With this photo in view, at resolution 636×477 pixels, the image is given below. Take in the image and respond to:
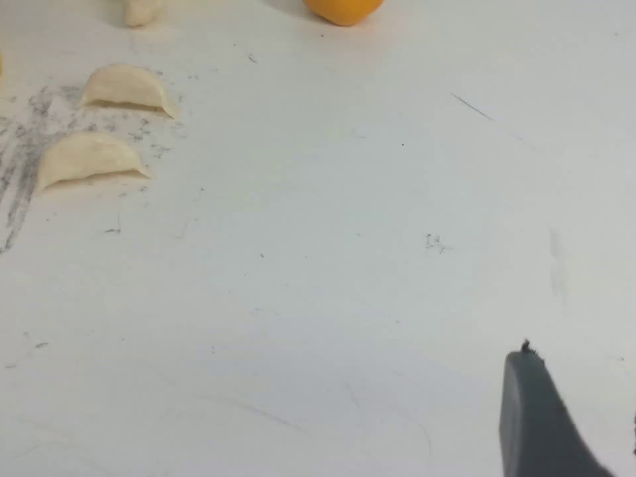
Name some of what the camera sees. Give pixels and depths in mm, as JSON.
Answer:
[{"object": "white dumplings", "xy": [87, 159], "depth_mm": 303}]

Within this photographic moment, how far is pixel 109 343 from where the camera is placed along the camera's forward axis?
23.6 centimetres

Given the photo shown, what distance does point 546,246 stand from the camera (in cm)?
29.5

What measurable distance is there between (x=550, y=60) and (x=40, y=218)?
370 millimetres

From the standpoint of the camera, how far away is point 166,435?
0.210 metres

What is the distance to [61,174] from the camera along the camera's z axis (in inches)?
11.82

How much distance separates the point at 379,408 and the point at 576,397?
0.260 ft

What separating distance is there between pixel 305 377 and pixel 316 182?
121 millimetres

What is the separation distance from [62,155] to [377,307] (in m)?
0.171

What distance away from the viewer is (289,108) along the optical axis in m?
0.372

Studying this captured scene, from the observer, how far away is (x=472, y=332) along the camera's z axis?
25.3 centimetres

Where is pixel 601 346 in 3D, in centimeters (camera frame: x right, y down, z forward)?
(12.1, 4.6, 25.2)

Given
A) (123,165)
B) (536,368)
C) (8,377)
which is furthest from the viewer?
(123,165)

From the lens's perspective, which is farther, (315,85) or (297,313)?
(315,85)

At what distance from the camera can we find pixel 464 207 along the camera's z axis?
31.4 centimetres

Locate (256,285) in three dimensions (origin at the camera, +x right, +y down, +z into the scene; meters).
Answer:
(-0.027, 0.020, 0.264)

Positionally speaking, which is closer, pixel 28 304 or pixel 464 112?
pixel 28 304

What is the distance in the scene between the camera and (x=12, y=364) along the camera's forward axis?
0.226 m
